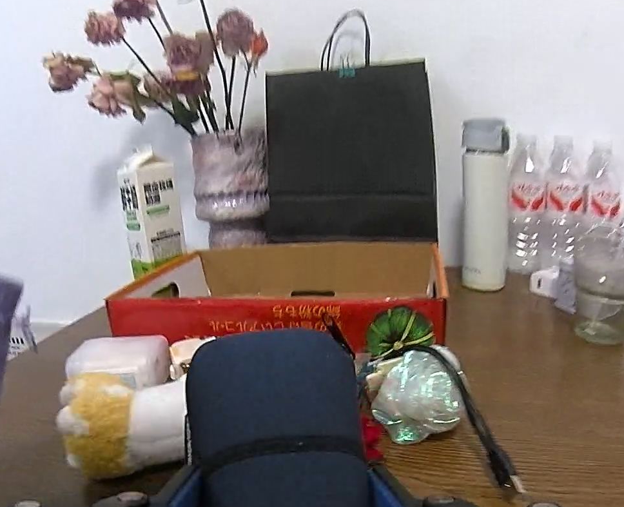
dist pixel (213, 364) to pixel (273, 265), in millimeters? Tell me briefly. Around 499 millimetres, point to point.
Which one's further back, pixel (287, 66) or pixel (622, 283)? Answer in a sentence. That's pixel (287, 66).
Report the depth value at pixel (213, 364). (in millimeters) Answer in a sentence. The depth is 154 millimetres.
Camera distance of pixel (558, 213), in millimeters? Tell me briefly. About 678 millimetres.
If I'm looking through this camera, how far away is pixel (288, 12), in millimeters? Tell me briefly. 781 millimetres, roughly.
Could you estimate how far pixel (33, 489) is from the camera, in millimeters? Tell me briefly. Roughly 263 millimetres.
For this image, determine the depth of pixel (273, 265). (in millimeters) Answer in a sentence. It's about 652 millimetres away.
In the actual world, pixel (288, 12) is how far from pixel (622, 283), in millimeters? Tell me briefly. Roughly 675 millimetres.
